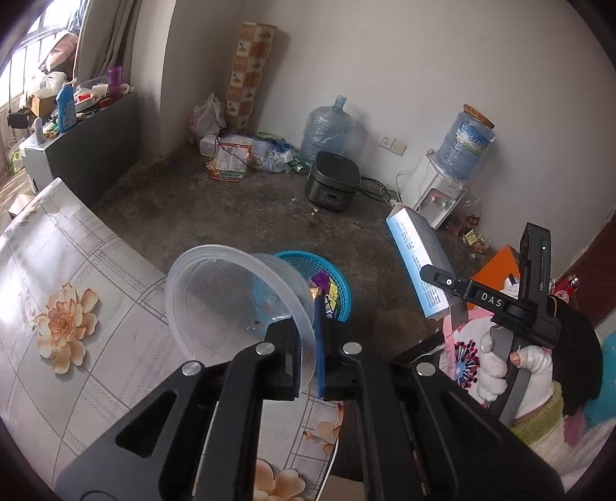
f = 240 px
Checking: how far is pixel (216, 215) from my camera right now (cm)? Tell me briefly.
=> The camera sees pixel (216, 215) at a depth of 95.1 cm.
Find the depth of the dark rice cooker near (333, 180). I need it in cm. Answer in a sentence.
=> The dark rice cooker near (333, 180) appears at a camera distance of 103.8 cm.
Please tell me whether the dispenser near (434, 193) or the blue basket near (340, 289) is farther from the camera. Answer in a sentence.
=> Measured from the camera, the farther of the dispenser near (434, 193) and the blue basket near (340, 289) is the dispenser.
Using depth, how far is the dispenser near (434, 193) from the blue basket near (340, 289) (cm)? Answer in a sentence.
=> The dispenser near (434, 193) and the blue basket near (340, 289) are 100.5 cm apart.
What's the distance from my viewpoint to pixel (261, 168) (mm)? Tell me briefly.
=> Pixel (261, 168) appears at a camera distance of 1239 mm.
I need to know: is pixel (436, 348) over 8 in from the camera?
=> yes
